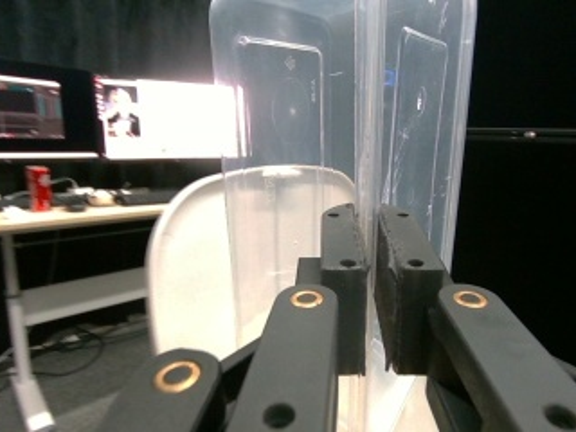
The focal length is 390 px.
What depth would a depth sensor at the camera report for the desk at (44, 218)? ~1.25 metres
Quick sanity check: the red can at (36, 186) more than 0.6 metres out from the camera? yes
Which object lies further away from the lens, pixel (53, 249) or pixel (476, 148)? pixel (53, 249)
what depth is pixel (481, 249) at ~1.17 metres
From the camera, how far is pixel (175, 218)? ~0.19 metres
Checking: how far is pixel (33, 182) from my camera right now? ~1.30 metres
Compute the norm of the vector from the desk at (44, 218) to the red can at (36, 186). ~0.13 metres
Camera distance of pixel (87, 396)? ~1.55 metres
